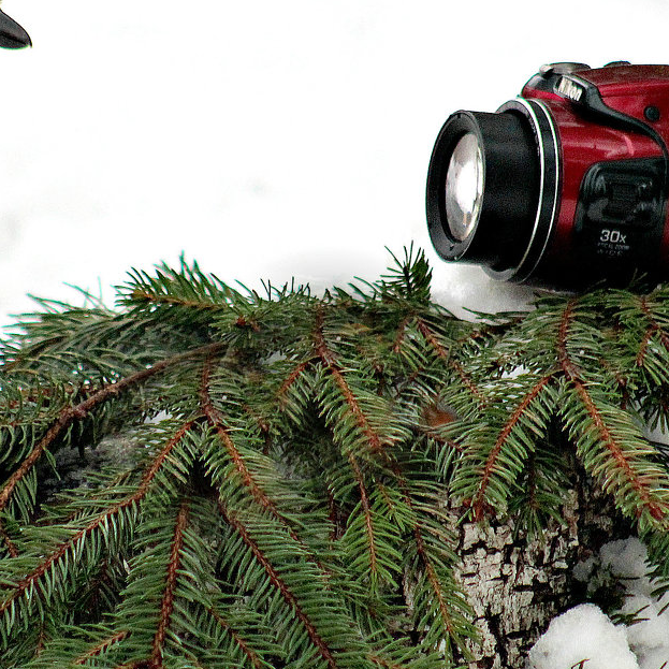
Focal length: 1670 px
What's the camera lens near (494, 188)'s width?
The physical width of the camera lens near (494, 188) comes out to 61 mm.
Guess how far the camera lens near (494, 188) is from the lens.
Looking through the camera, the camera lens near (494, 188) is about 593 mm away.
